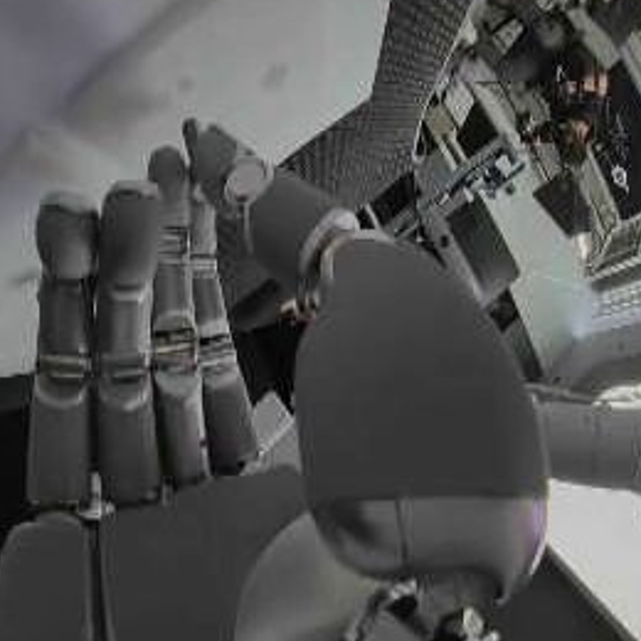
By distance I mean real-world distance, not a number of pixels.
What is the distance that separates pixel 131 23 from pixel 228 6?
37mm

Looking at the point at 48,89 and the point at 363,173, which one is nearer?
the point at 48,89

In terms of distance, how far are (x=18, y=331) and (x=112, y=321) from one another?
0.617 ft

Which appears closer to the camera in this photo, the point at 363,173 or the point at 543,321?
the point at 363,173

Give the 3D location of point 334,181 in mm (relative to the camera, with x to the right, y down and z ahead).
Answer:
(19, -136, 392)

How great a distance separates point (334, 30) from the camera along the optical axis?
150mm

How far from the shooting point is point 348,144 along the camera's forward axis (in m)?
0.32

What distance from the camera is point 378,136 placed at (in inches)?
13.99

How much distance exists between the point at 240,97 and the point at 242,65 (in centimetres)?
2.0

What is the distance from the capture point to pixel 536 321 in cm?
321.7

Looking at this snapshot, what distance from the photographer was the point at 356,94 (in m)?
0.23

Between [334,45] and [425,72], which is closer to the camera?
[334,45]

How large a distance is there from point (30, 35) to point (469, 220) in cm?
146.6

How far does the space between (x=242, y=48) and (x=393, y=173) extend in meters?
0.47

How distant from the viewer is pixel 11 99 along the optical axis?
0.217 ft

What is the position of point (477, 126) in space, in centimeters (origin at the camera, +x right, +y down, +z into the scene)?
(73.8, -68.0, 133.1)

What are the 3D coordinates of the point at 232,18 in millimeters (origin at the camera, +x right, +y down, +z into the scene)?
(-31, -94, 104)

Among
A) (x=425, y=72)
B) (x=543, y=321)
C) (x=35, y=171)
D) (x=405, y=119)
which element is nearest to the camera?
(x=35, y=171)

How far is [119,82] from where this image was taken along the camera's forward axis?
9.4 centimetres

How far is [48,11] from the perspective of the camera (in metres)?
0.06

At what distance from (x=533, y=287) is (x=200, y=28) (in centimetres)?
381.0

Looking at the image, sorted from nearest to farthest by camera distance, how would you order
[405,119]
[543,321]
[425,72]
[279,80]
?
[279,80]
[425,72]
[405,119]
[543,321]

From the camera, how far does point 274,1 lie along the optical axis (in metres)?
0.11
